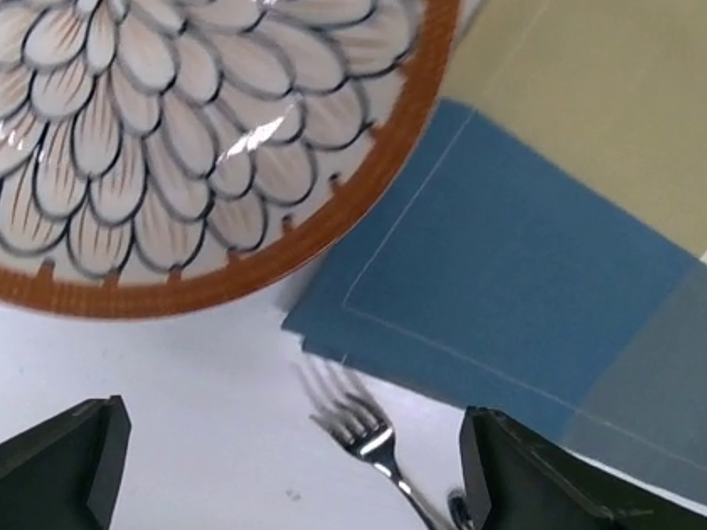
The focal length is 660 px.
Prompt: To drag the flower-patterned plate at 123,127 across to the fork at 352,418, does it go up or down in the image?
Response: down

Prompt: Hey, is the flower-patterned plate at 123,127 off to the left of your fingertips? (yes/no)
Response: yes

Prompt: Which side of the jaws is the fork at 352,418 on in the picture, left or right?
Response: right

